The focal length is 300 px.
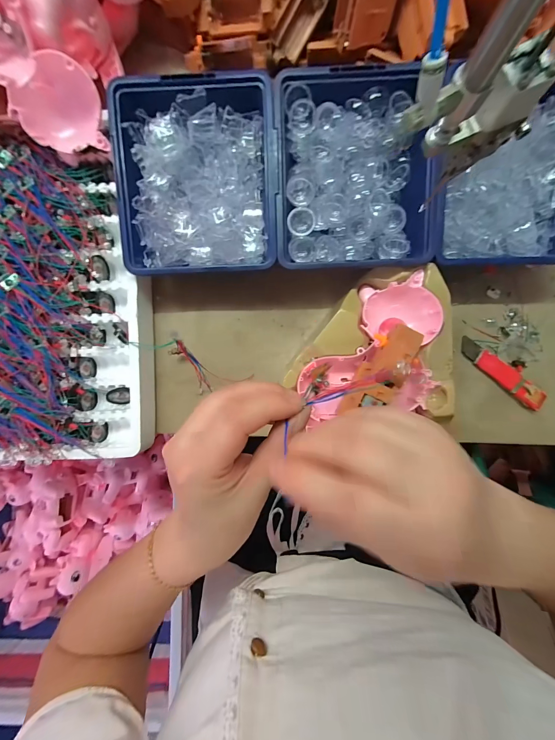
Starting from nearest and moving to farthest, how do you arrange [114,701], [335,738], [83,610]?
[335,738] < [114,701] < [83,610]

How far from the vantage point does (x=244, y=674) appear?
17.2cm

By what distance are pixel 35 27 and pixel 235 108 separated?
16.1cm

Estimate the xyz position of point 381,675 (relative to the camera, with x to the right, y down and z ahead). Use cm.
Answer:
(6.0, 17.4, 16.9)

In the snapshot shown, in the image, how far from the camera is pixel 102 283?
299 mm

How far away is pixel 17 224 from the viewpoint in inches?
11.14

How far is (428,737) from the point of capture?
0.15 m

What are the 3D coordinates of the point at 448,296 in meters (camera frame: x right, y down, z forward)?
(0.159, -0.068, 0.275)

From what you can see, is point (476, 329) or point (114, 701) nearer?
point (114, 701)

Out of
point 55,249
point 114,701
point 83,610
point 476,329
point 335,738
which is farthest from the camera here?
point 476,329

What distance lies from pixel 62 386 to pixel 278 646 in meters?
0.29

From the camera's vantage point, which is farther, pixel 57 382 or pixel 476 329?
pixel 476 329

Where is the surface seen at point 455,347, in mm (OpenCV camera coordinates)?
(194, -25, 323)

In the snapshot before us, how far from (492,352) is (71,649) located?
1.568ft

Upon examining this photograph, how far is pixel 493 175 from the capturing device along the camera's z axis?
27.4cm

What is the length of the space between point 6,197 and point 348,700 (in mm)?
471

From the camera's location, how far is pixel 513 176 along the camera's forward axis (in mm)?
271

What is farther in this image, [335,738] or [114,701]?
[114,701]

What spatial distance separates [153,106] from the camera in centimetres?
27.0

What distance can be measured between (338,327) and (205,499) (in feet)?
0.62

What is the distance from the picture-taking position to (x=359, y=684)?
0.17m

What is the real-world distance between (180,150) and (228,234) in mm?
85

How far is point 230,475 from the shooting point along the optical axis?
0.515ft
